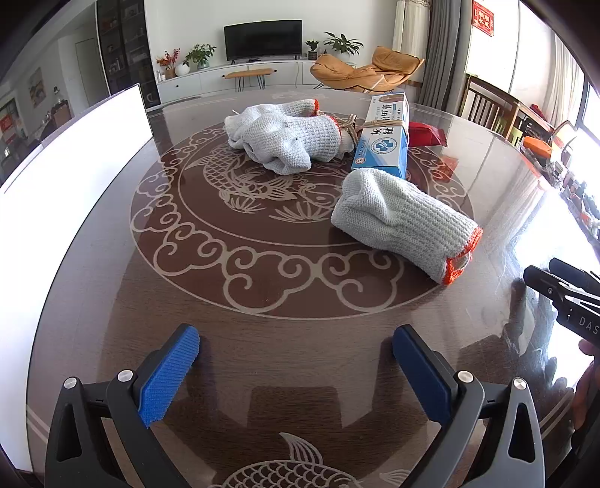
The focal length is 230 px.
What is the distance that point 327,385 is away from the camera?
101 mm

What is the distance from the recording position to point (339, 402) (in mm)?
95

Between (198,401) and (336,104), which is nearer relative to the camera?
(198,401)

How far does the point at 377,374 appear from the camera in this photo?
103 mm

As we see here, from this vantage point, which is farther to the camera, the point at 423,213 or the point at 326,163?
the point at 326,163

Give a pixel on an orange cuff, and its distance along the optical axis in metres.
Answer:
(450, 273), 0.114 metres

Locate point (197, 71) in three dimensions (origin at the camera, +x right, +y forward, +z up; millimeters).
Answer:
(-1154, 1907, 2243)

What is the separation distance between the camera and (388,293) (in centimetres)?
13.1

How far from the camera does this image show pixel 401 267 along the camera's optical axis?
142 millimetres

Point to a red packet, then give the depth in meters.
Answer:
[425, 133], 0.198 meters

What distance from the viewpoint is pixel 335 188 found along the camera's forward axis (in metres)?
0.191

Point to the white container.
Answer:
[71, 169]

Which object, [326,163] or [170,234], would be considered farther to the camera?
[326,163]

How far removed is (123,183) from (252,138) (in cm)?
17.8

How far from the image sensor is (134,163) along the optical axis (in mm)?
244

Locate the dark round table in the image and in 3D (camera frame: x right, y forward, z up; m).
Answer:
(284, 300), at (-0.005, 0.129, -0.023)

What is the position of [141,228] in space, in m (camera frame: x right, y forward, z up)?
(-0.130, 0.167, 0.026)

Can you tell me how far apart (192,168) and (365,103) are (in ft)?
1.227

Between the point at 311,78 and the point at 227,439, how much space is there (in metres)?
2.964

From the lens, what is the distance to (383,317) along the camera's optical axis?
4.80 inches

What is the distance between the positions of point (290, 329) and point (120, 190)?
0.250 m
